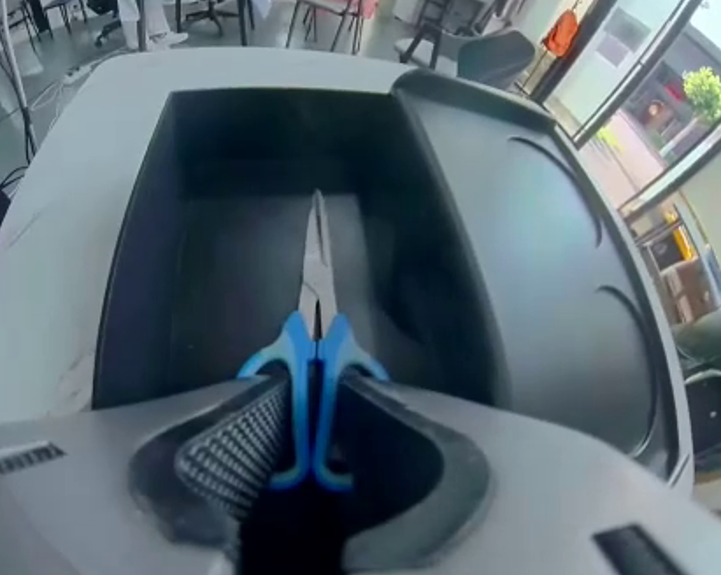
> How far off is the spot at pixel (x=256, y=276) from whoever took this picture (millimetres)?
139 millimetres.
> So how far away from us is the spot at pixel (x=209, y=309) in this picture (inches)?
5.0 inches.
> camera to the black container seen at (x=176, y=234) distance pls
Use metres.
0.125 metres.
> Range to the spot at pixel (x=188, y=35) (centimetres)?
125.3 centimetres.
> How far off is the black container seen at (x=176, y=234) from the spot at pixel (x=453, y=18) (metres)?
3.824 metres.
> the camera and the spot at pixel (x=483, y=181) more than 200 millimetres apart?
No.
